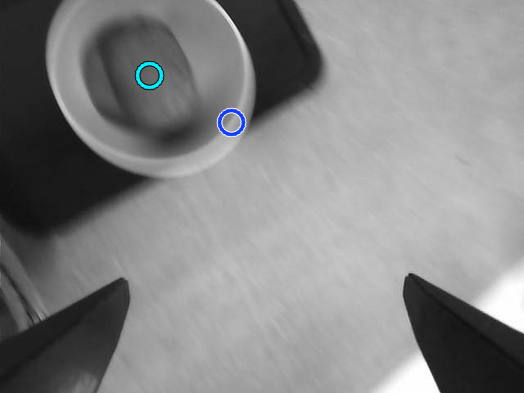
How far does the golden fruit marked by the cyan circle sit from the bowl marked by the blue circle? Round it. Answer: 0.06 m
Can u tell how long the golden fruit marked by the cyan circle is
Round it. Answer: 0.08 m
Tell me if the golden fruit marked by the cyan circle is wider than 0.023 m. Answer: yep
